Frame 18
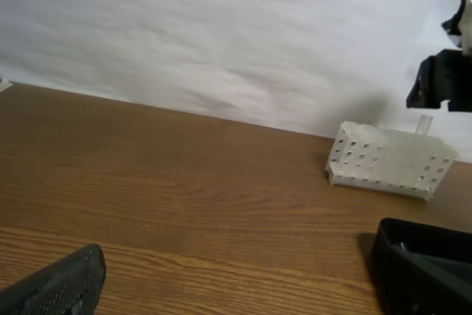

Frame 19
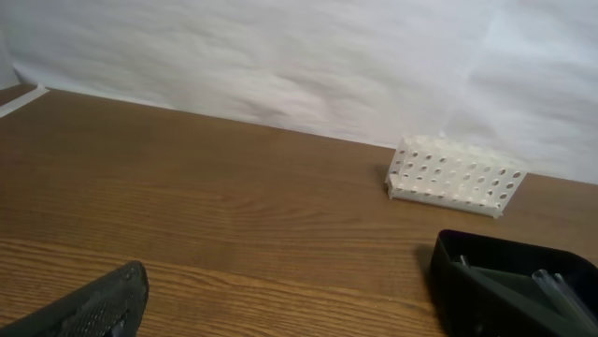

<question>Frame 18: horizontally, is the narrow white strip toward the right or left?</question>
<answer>left</answer>
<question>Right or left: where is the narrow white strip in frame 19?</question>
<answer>left</answer>
